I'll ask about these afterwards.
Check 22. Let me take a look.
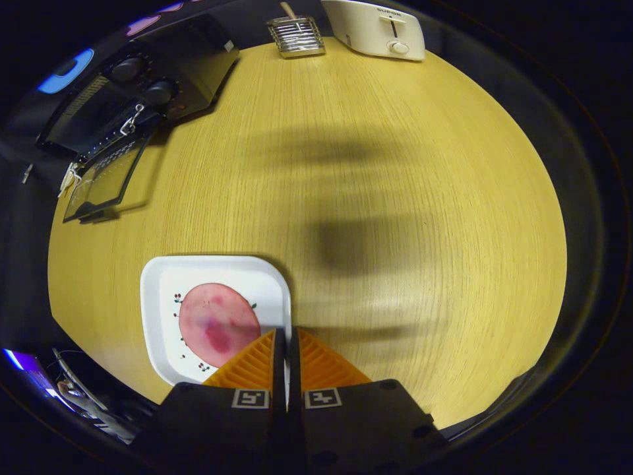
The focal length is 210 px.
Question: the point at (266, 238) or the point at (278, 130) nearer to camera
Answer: The point at (266, 238)

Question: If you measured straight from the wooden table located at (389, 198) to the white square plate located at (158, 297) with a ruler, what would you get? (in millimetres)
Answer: 241 mm

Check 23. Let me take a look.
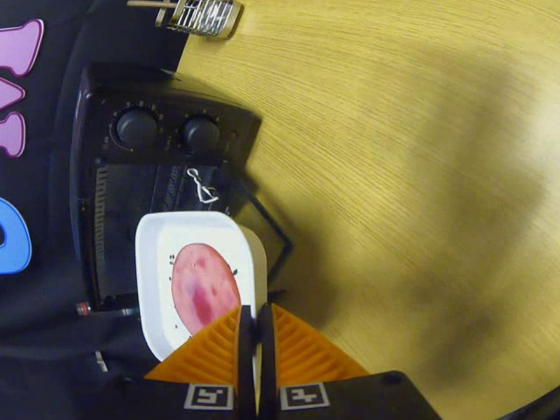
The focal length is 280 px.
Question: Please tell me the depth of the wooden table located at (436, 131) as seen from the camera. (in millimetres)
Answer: 194 mm

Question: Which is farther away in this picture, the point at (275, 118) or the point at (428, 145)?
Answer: The point at (275, 118)

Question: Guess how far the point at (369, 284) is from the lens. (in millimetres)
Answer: 239 mm

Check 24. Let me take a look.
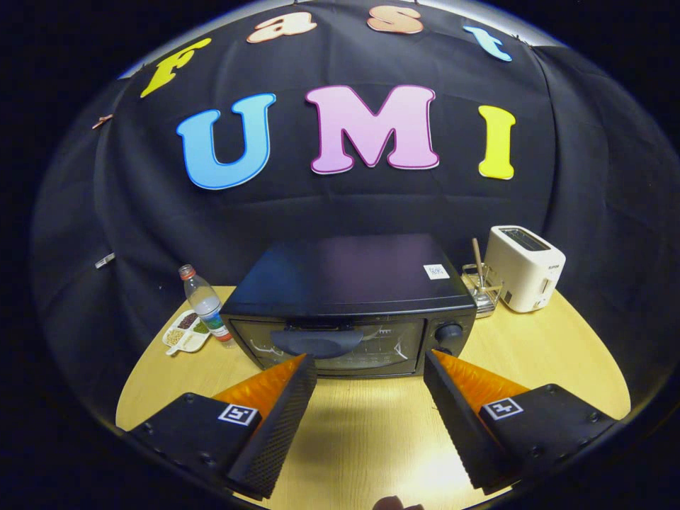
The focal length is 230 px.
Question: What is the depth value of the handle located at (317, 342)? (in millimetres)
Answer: 239 mm

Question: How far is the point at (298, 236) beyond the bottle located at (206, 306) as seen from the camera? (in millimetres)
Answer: 371 mm

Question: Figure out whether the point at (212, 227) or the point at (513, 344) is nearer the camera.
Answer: The point at (513, 344)

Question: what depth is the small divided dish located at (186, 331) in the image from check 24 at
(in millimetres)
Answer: 480 mm

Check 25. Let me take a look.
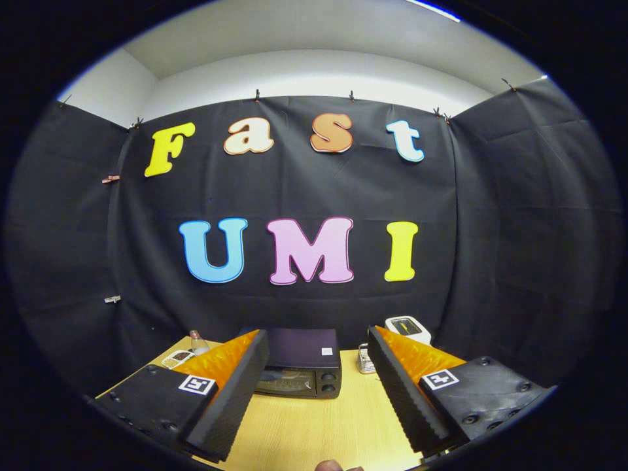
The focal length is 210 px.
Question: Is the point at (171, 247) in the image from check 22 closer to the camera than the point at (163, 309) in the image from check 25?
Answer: Yes

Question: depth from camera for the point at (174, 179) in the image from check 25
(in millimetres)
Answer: 833 mm

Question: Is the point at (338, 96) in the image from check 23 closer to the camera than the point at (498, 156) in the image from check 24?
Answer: Yes

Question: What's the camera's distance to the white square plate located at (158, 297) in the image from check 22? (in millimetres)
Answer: 160 mm

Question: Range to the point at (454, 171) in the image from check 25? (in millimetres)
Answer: 894 mm

